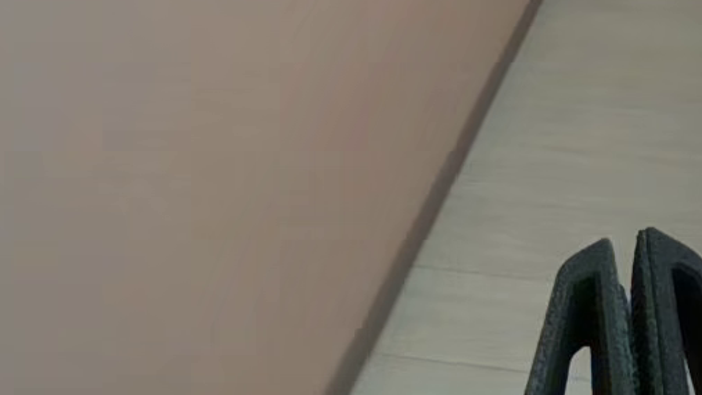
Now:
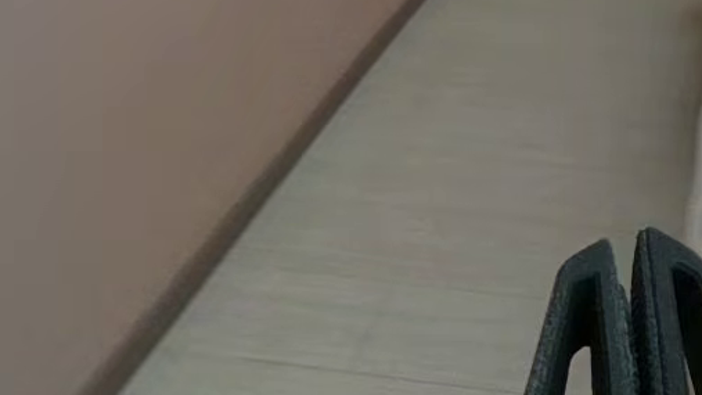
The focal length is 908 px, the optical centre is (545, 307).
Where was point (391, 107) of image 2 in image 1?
[541, 108]
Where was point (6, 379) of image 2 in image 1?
[278, 386]
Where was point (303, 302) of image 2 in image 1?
[509, 307]
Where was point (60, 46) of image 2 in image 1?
[327, 48]
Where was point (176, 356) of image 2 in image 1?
[395, 361]
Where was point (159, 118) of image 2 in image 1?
[383, 120]
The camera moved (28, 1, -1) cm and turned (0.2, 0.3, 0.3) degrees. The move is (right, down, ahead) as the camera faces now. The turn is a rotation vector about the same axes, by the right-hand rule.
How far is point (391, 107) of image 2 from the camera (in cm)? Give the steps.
Same point in image 1: (541, 108)
Lens distortion: small
Without the rotation = (541, 108) rotated by (-0.2, -0.3, -0.3) degrees = (535, 111)
Disparity in x = 535 - 391 = 144 px
Pixels from centre = 535 - 545 = -10 px
Depth = (focal length * move right - pixels from centre * move ahead) / disparity = (908 * 28 - (-10) * (-1)) / 144 = (25424 - 10) / 144 = 25414 / 144 = 176.5 cm
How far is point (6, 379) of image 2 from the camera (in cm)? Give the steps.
Same point in image 1: (278, 386)
Lens distortion: small
Without the rotation = (278, 386) rotated by (-0.2, -0.3, -0.3) degrees = (273, 391)
Disparity in x = 273 - 6 = 267 px
Pixels from centre = 273 - 545 = -272 px
Depth = (focal length * move right - pixels from centre * move ahead) / disparity = (908 * 28 - (-272) * (-1)) / 267 = (25424 - 272) / 267 = 25152 / 267 = 94.2 cm
